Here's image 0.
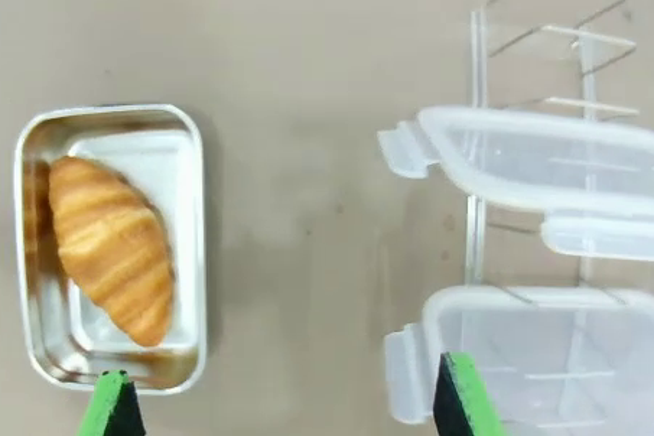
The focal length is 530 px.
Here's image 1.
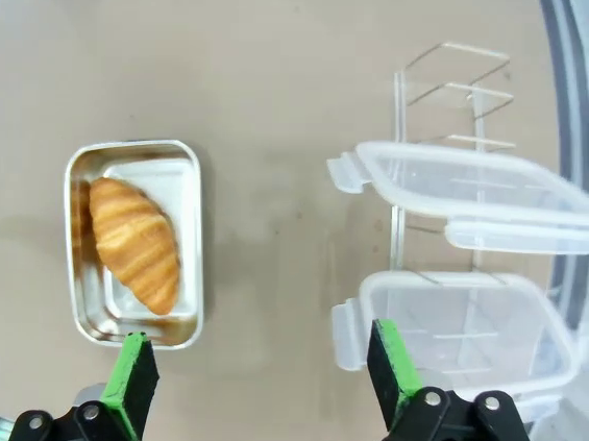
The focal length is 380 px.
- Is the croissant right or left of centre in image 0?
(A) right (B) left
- B
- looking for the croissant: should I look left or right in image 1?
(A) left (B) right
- A
